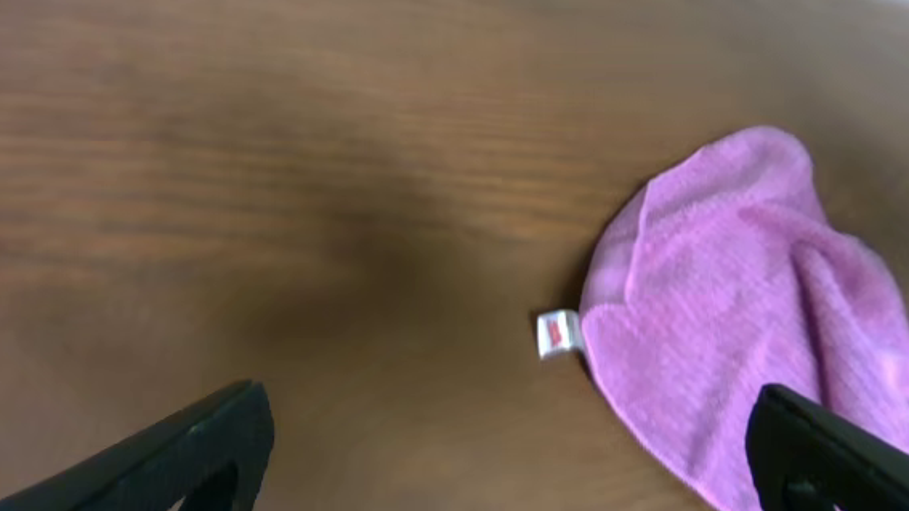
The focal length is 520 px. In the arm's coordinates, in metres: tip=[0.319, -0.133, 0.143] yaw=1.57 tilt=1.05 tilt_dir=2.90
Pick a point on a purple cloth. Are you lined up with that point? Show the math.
Purple cloth: pixel (743, 298)
Where the gripper would land if lowered vertically: (359, 478)
Error right in the image ≈ 0.238 m
Error up in the image ≈ 0.120 m
Image right, in the arm's axes = (cos(yaw), sin(yaw)) = (cos(1.57), sin(1.57)) = (0.001, 1.000)
Image up, in the arm's axes = (-sin(yaw), cos(yaw)) = (-1.000, 0.001)
Move = error right × image right + error up × image up = 0.238 × (0.001, 1.000) + 0.120 × (-1.000, 0.001) = (-0.120, 0.238) m
Goal = tip + move = (0.319, -0.133) + (-0.120, 0.238) = (0.199, 0.105) m
Distance to move = √((-0.120)² + 0.238²) = 0.267 m
Lined up (within 0.02 m)? 0.267 ≥ 0.02, so no
